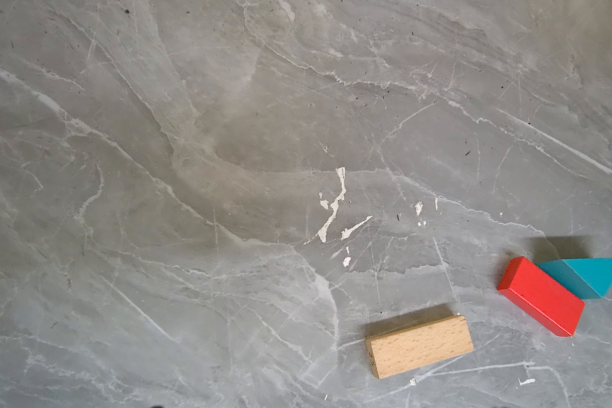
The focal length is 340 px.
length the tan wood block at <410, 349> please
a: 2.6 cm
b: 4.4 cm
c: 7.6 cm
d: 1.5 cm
c
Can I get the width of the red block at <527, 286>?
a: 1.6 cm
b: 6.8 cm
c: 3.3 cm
c
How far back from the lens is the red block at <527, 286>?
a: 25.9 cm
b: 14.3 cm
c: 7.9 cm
a
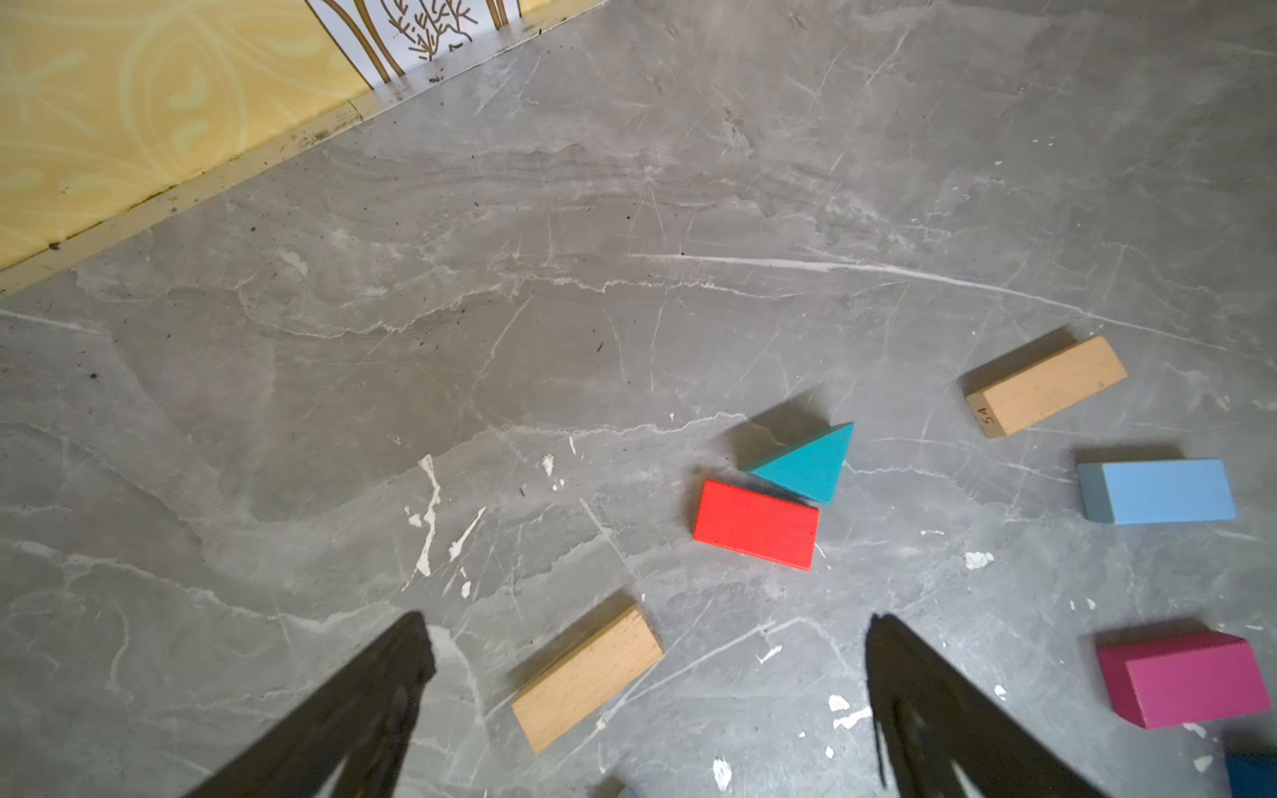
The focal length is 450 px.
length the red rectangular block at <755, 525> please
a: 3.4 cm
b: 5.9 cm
b
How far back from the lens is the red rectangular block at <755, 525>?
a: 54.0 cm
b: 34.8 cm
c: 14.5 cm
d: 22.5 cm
d
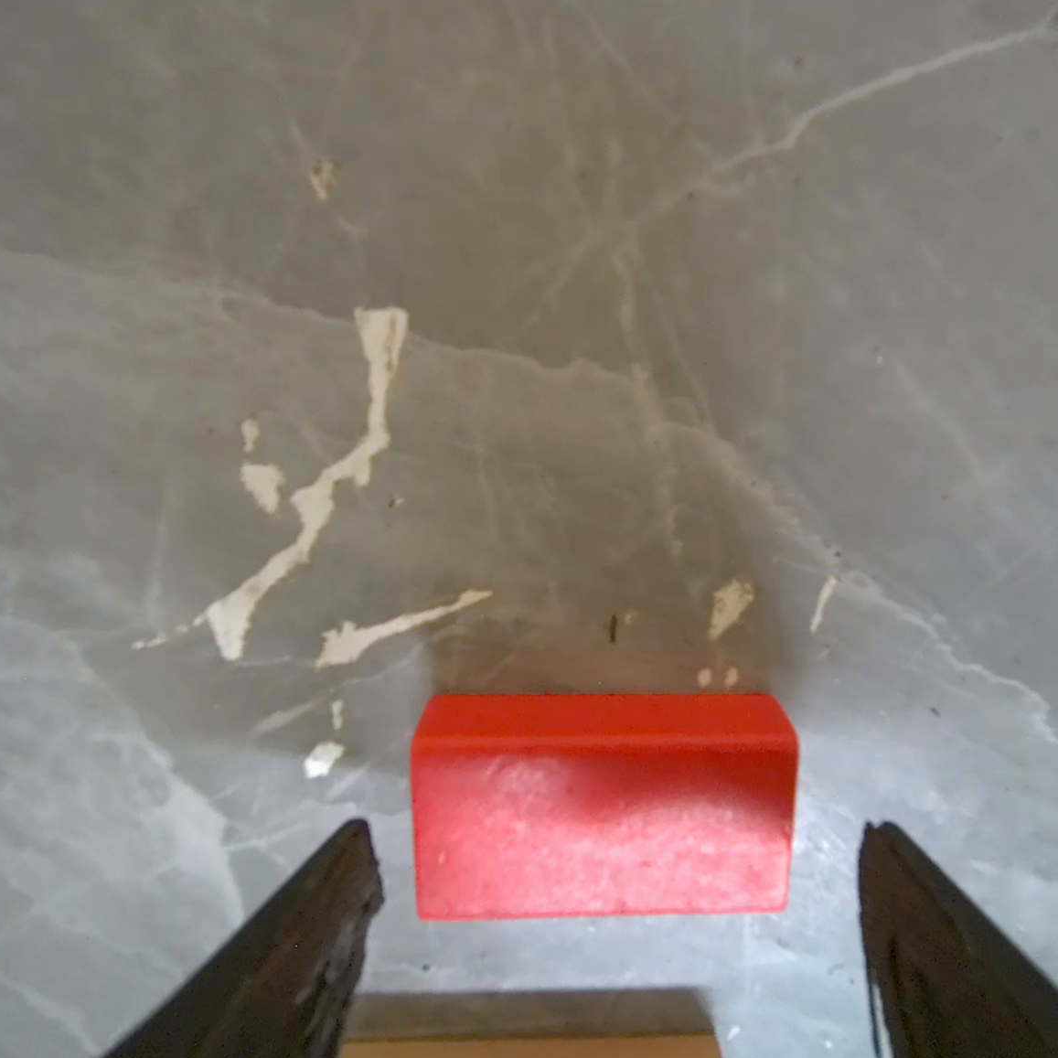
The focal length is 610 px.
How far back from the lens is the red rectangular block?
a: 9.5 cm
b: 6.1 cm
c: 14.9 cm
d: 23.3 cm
a
